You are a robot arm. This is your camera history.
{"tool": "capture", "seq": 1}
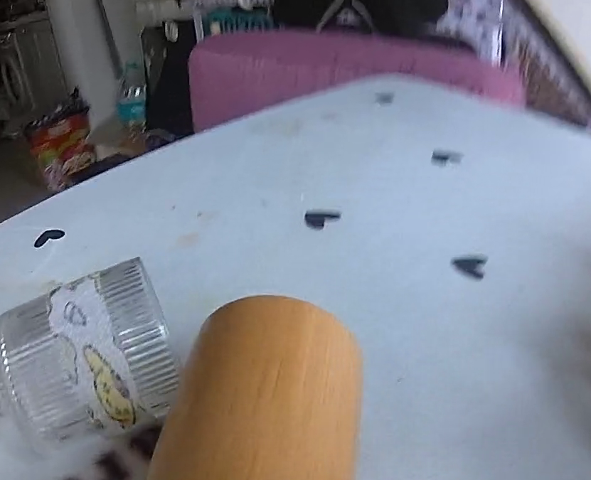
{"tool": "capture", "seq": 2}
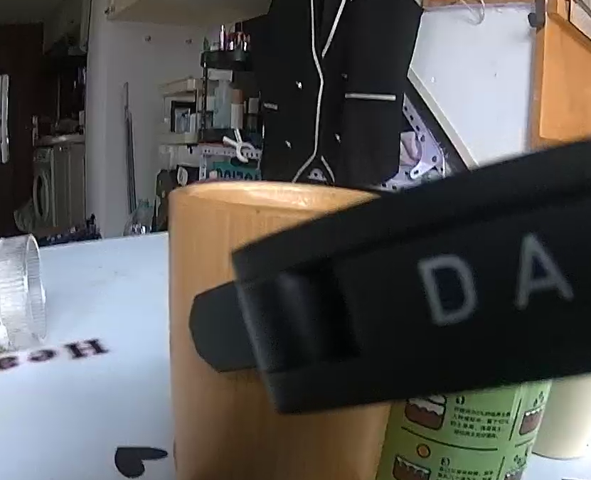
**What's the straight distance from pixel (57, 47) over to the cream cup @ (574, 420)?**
4.209 m

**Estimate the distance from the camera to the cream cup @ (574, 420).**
0.226 m

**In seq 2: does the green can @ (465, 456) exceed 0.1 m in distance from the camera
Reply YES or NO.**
YES

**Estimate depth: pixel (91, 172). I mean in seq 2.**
2.658 m

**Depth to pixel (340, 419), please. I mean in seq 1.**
0.150 m

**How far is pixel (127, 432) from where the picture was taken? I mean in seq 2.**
0.234 m

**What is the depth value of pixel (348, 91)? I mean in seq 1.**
0.684 m

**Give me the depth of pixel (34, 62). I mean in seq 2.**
3.963 m

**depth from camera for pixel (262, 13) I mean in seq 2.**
2.162 m

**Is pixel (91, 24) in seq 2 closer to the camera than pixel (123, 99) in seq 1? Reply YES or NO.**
NO

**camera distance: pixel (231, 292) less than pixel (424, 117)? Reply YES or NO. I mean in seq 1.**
YES

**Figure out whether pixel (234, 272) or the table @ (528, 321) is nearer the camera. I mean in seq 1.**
the table @ (528, 321)

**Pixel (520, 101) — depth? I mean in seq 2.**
0.784 m

